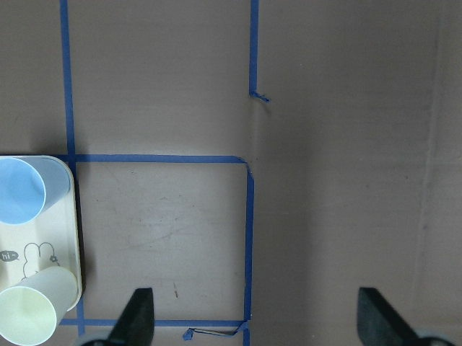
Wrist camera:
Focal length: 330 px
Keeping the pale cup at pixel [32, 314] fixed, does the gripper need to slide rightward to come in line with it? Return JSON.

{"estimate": false}

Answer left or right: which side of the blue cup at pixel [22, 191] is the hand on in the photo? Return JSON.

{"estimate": "right"}

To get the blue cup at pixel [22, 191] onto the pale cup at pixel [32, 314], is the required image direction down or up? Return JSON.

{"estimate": "down"}

